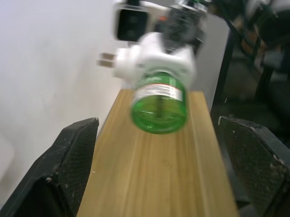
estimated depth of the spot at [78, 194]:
7 cm
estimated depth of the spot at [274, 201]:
6 cm
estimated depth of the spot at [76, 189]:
7 cm
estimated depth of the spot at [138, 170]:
37 cm
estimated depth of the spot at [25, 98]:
24 cm
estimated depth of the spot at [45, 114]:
28 cm
